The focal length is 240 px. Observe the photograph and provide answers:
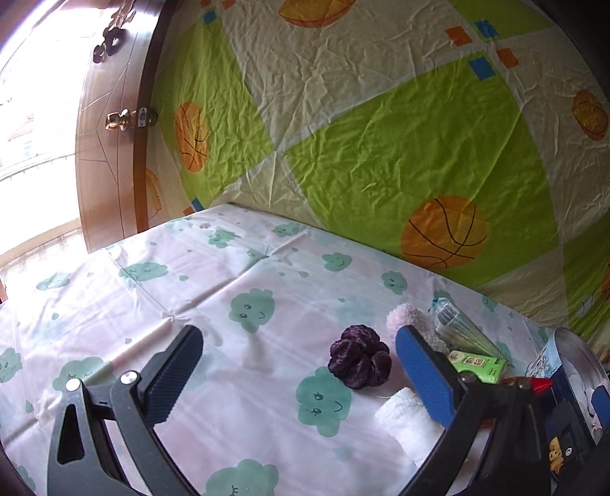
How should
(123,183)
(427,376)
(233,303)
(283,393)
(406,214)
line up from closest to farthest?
(427,376)
(283,393)
(233,303)
(406,214)
(123,183)

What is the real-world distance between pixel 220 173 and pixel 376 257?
36.2 cm

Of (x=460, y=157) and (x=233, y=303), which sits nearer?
(x=233, y=303)

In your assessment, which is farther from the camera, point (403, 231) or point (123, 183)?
point (123, 183)

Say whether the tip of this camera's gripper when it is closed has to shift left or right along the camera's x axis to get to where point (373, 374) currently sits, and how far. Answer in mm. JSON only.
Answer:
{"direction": "right", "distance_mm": 60}

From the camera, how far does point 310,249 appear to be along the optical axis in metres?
0.383

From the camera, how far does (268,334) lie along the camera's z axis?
21.2 cm

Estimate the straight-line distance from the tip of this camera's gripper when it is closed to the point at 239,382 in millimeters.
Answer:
81

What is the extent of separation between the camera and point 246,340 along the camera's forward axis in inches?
7.83

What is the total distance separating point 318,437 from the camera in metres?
0.130

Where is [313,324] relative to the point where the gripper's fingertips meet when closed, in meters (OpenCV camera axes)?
(0.016, 0.031, 0.103)

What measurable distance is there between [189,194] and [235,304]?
1.488 feet

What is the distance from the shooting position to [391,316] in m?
0.209

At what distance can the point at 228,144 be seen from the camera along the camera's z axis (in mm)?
417

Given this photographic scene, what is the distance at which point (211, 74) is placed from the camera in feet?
1.158

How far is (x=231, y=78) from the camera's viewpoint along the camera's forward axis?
0.345 meters

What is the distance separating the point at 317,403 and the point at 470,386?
5.03 inches

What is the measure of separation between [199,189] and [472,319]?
625 mm

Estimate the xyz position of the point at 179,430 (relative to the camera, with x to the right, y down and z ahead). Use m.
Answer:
(-0.081, 0.116, 0.112)

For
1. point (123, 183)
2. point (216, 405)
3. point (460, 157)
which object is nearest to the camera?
point (216, 405)

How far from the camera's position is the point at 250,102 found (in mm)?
357

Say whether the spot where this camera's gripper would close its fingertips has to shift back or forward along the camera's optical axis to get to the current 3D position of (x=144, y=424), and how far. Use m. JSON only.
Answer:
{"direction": "back", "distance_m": 0.088}

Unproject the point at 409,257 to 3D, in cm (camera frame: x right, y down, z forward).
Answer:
(19.8, -0.6, 38.1)

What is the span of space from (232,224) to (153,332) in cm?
27.0

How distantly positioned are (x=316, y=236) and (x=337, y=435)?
0.342 m

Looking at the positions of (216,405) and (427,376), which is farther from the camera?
(216,405)

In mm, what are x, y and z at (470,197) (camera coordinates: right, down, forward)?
(263, -97, 276)
